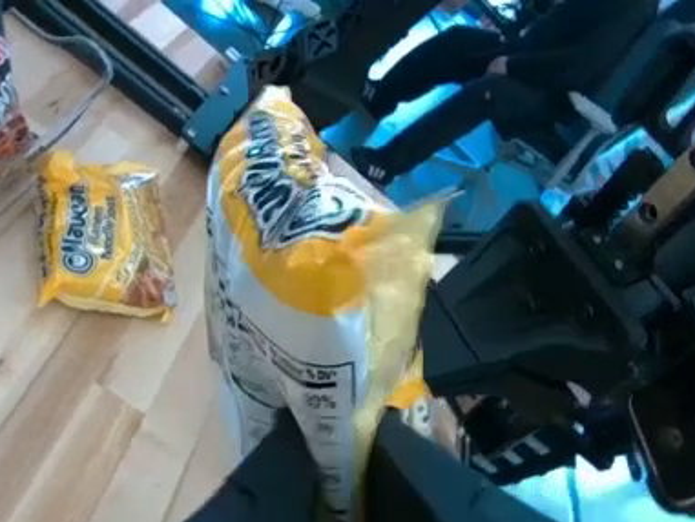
Not the length, the width: how wide is the packet located at [101, 210], in centimetres?
It measures about 9.4 centimetres.

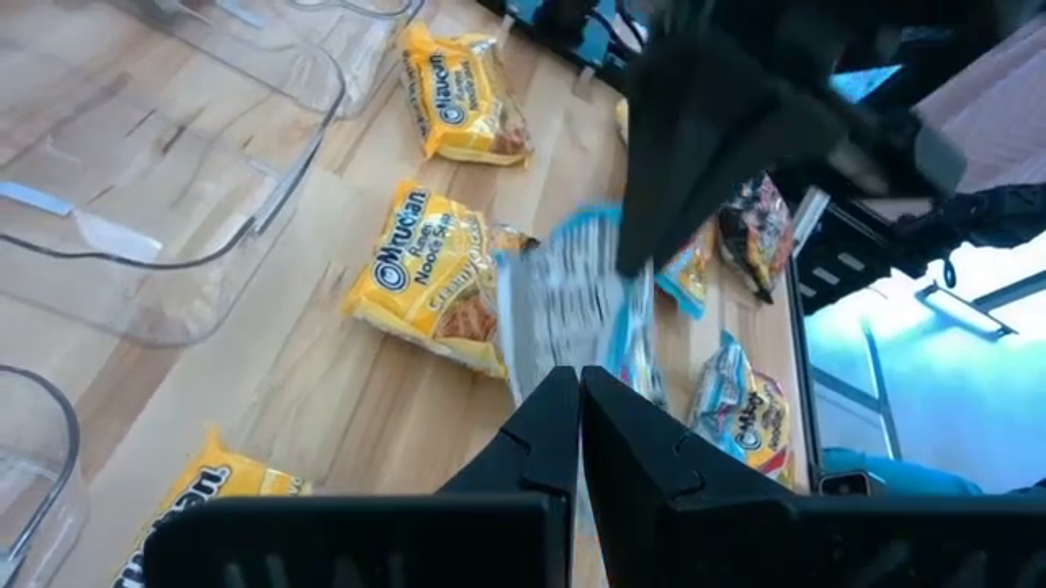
Not the length, the width: how wide is the yellow-orange Maruchan packet located at [466, 113], in centimetres?
It measures about 8.8 centimetres.

